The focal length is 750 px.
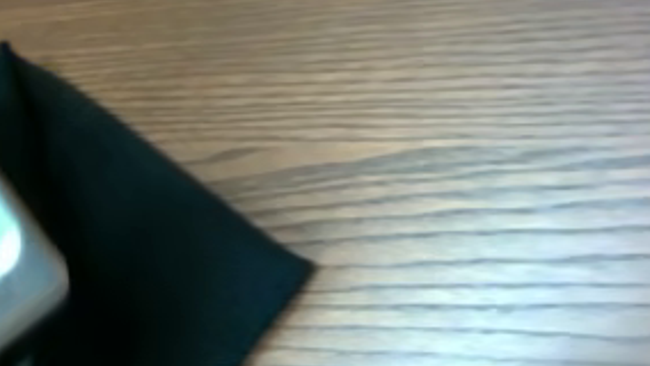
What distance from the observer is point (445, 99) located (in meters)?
0.33

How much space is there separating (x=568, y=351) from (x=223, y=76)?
19.4 centimetres

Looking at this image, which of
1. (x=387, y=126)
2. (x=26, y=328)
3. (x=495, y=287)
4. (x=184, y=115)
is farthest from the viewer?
(x=184, y=115)

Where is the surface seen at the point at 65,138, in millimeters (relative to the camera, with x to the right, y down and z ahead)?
(-136, -24, 376)

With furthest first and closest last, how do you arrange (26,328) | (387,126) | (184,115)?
(184,115), (387,126), (26,328)

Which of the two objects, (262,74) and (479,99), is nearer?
(479,99)

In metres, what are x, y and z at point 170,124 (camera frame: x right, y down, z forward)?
(-0.077, -0.029, 0.364)

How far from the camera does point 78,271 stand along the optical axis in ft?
1.17

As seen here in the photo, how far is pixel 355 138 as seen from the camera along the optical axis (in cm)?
33.8

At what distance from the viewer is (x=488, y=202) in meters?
0.32

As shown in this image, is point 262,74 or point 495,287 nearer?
point 495,287

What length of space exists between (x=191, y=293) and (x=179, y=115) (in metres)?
0.09

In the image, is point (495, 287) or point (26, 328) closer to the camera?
point (26, 328)

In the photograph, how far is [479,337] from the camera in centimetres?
30.5

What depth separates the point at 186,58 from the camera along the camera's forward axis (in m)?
0.37

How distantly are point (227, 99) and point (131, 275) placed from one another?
0.318ft

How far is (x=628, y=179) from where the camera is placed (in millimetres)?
306

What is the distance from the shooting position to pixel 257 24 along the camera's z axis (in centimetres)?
36.4

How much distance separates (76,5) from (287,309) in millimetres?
205

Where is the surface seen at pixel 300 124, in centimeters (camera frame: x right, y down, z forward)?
(-1.2, -2.6, 34.6)

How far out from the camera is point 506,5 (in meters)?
0.34

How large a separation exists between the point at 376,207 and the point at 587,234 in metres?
0.08

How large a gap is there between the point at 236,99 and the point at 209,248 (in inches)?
2.85
